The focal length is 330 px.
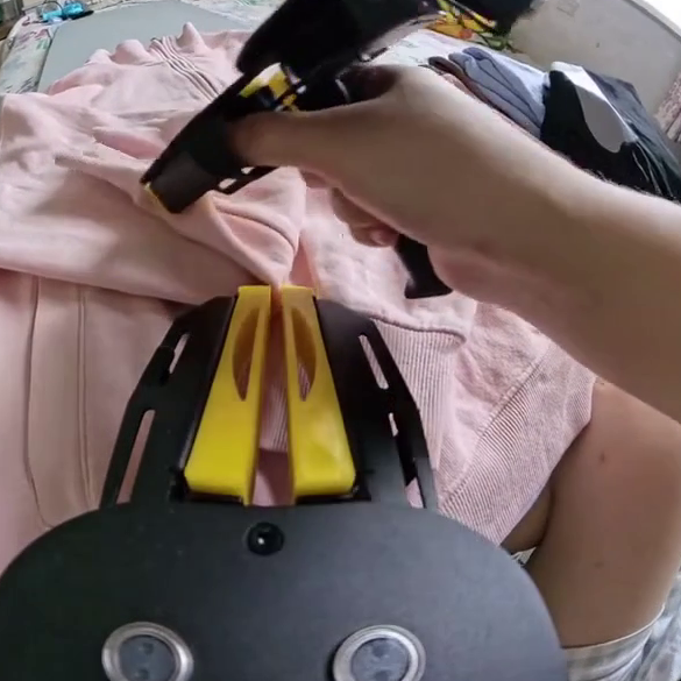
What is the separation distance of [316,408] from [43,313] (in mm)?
177

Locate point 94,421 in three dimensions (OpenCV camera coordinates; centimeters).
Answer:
(-11.4, 4.5, 12.6)

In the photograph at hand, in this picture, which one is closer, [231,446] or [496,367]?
[231,446]

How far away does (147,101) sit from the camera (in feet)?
0.92

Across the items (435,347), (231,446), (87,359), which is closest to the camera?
(231,446)

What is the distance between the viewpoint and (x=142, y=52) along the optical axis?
0.32 metres

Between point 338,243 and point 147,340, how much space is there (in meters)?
0.13

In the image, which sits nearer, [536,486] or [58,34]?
[536,486]

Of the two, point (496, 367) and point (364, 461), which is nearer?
point (364, 461)

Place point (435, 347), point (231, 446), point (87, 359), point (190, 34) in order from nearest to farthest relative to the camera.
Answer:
point (231, 446), point (87, 359), point (435, 347), point (190, 34)

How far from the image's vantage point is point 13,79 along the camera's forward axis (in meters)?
0.31

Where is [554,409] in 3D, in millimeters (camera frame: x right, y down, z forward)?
(153, 53, 209)

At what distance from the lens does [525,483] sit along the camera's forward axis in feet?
0.62

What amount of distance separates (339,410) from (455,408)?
0.13 m

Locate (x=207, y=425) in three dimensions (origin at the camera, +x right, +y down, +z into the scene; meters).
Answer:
(-0.030, 0.021, 0.072)

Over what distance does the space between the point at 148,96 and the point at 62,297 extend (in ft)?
1.07

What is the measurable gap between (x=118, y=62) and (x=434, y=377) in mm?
629

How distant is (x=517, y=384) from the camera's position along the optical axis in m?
0.20

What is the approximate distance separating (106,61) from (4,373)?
54.5 cm

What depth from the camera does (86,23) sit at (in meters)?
0.47

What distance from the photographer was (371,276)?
20.0 centimetres

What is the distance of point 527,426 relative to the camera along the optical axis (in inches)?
7.79

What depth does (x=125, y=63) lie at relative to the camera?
1.028 ft
